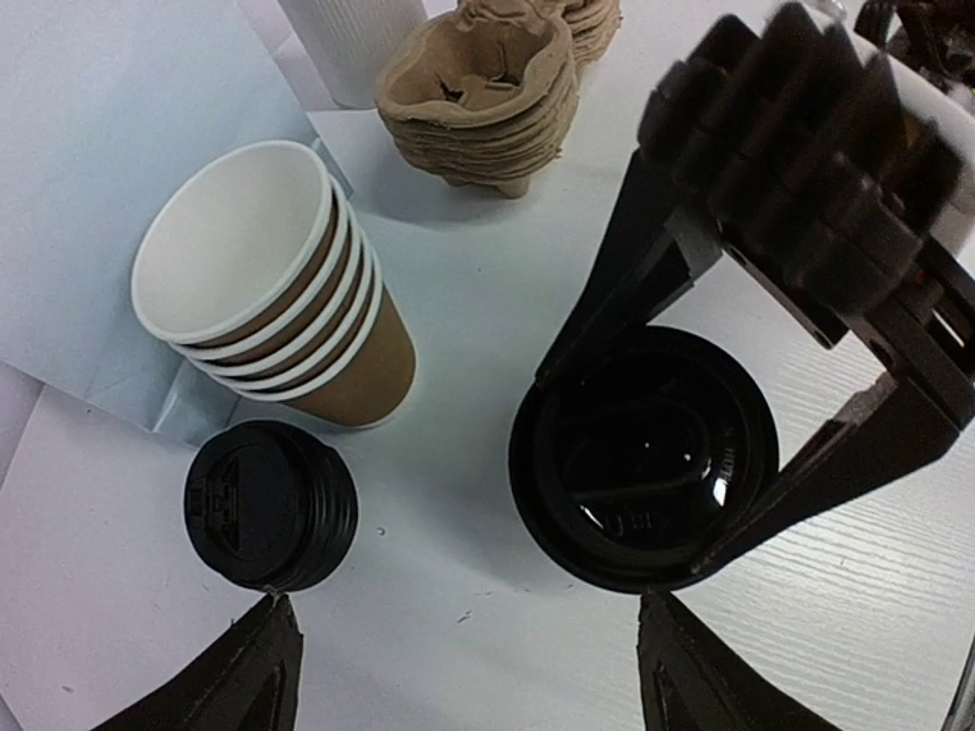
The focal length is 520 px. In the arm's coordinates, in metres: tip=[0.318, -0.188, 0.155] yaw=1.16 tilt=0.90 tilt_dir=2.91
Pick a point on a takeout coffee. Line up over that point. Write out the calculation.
Takeout coffee: pixel (648, 459)
Spot straight below the gripper: (545, 598)
Offset right in the image ~ 0.044 m
Offset up in the image ~ 0.045 m
Image right, in the arm's axes = (cos(yaw), sin(yaw)) = (cos(1.16), sin(1.16)) = (0.399, 0.917)
Image up, in the arm's axes = (-sin(yaw), cos(yaw)) = (-0.917, 0.399)
Move = offset right * image right + offset up * image up = 0.044 * (0.399, 0.917) + 0.045 * (-0.917, 0.399) = (-0.024, 0.058) m
New position = tip + move = (0.318, -0.188) + (-0.024, 0.058) = (0.294, -0.130) m
Distance to move = sqrt((-0.024)**2 + 0.058**2) = 0.063 m
Lined up to begin with (within 0.02 m)? 0.063 >= 0.02, so no
